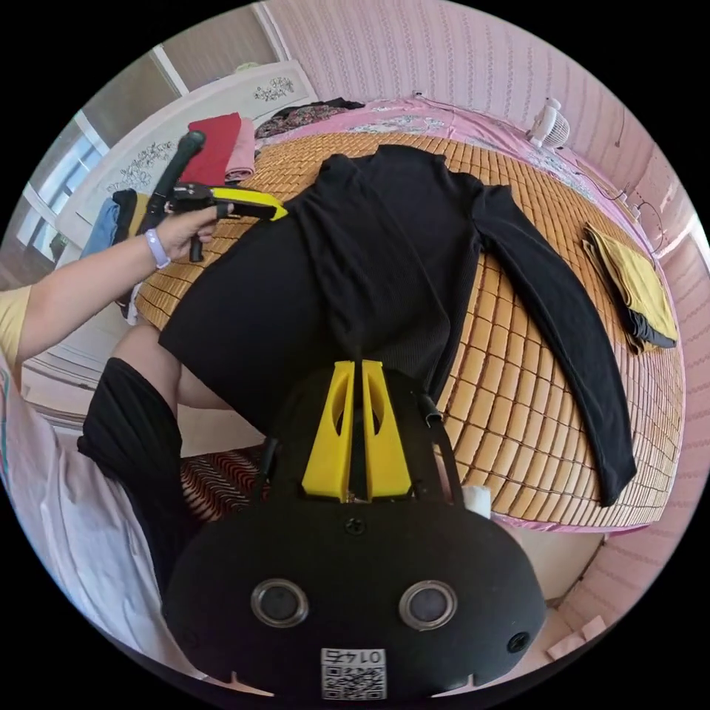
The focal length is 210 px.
> Quick one: depth of the surface at (464, 528)?
1) 72mm
2) 129mm
3) 40mm
4) 22mm
3)
> Between the surface at (519, 239) and the surface at (174, 308), how much farther out is the latter?
1) 149mm
2) 82mm
2)
> Say which is nearer to the lens: the surface at (283, 373) or the surface at (228, 302).
1) the surface at (228, 302)
2) the surface at (283, 373)
2)
> what is distance of the surface at (264, 334) to the camera
1) 135mm
2) 240mm
2)
